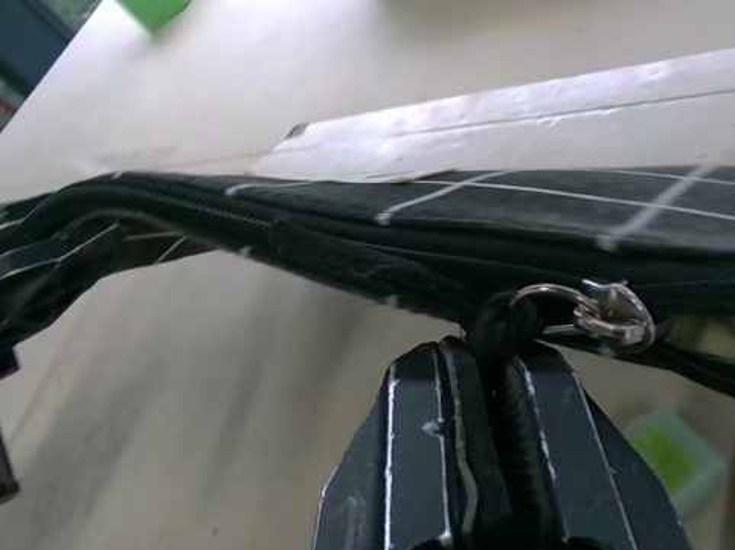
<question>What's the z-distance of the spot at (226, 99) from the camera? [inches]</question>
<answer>15.7 in</answer>
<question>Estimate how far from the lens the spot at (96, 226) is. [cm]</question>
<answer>17.2 cm</answer>
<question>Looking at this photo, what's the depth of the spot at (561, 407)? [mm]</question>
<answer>69 mm</answer>
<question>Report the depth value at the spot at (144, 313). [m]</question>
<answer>0.319 m</answer>
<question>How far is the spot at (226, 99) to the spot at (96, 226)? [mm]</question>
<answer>249 mm</answer>
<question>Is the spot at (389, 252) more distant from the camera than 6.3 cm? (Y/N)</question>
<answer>Y</answer>
